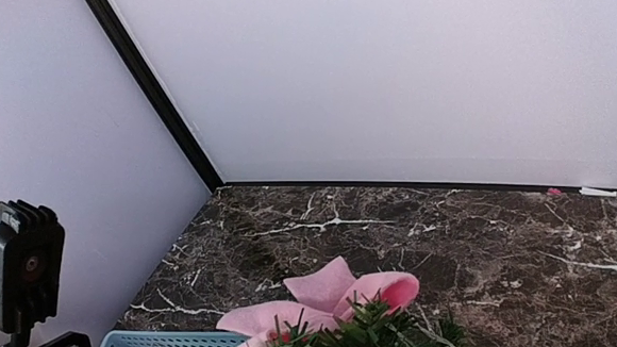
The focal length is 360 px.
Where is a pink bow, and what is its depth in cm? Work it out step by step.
Position in the image: (321, 293)
Opposite edges: (233, 332), (398, 272)
Apparent span = sqrt((398 - 233)^2 + (332 - 272)^2) = 176 px
Actual span: about 9.4 cm
Distance = focal length * actual span / apparent span = 360 * 9.4 / 176 = 19.2 cm
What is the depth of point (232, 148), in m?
0.80
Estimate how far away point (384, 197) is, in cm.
59.8
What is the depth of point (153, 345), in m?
0.49
